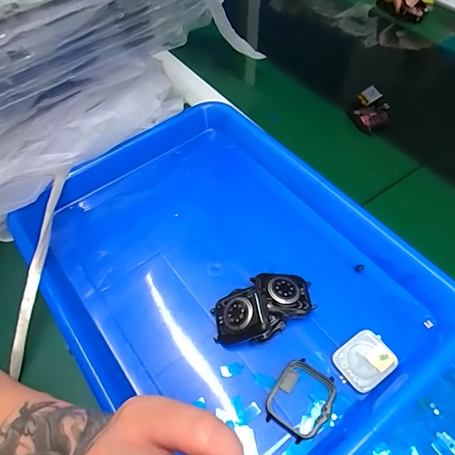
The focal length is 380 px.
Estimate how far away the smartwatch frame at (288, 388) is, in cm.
26.6
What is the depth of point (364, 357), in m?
0.27
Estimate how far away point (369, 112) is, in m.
0.42
